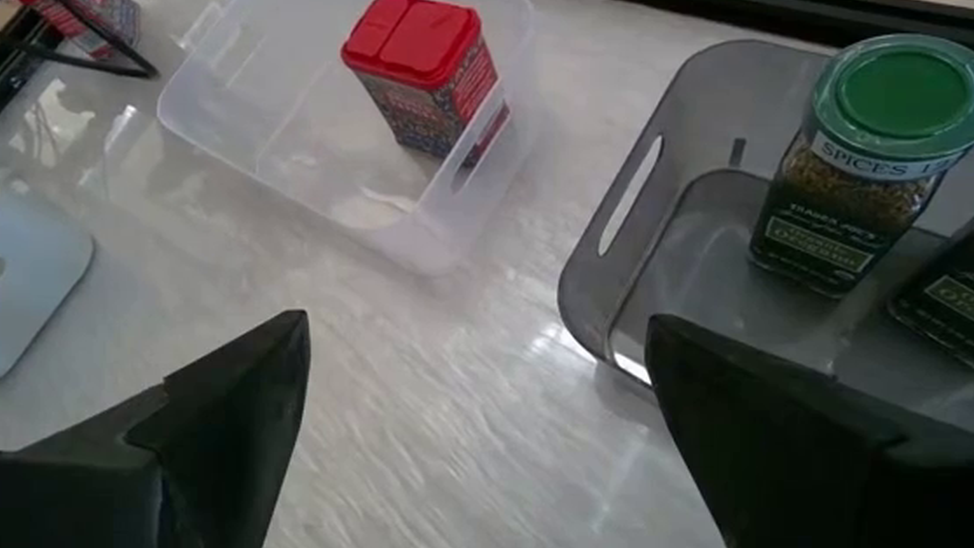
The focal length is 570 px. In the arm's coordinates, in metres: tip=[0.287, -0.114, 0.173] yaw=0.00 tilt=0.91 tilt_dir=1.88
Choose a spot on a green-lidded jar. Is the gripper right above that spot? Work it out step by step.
Green-lidded jar: pixel (892, 116)
Going straight down, the gripper lands at: (592, 452)
Gap right in the picture ≈ 0.108 m
Gap up in the picture ≈ 0.073 m
Picture right, in the arm's axes = (cos(yaw), sin(yaw)) = (cos(0.00), sin(0.00)) = (1.000, 0.000)
Picture up, in the arm's axes = (-sin(yaw), cos(yaw)) = (0.000, 1.000)
Move = gap right · picture right + gap up · picture up = 0.108 · (1.000, 0.000) + 0.073 · (0.000, 1.000) = (0.108, 0.073) m
Goal = tip + move = (0.287, -0.114) + (0.108, 0.073) = (0.395, -0.041) m
Distance to move = √(0.108² + 0.073²) = 0.130 m
Lined up (within 0.02 m)? 0.130 ≥ 0.02, so no
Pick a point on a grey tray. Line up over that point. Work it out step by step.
Grey tray: pixel (671, 267)
Going straight down, the gripper lands at: (592, 452)
Gap right in the picture ≈ 0.049 m
Gap up in the picture ≈ 0.083 m
Picture right, in the arm's axes = (cos(yaw), sin(yaw)) = (cos(0.00), sin(0.00)) = (1.000, 0.000)
Picture up, in the arm's axes = (-sin(yaw), cos(yaw)) = (0.000, 1.000)
Move = gap right · picture right + gap up · picture up = 0.049 · (1.000, 0.000) + 0.083 · (0.000, 1.000) = (0.049, 0.083) m
Goal = tip + move = (0.287, -0.114) + (0.049, 0.083) = (0.336, -0.031) m
Distance to move = √(0.049² + 0.083²) = 0.096 m
Lined up already (within 0.02 m)? 0.096 ≥ 0.02, so no
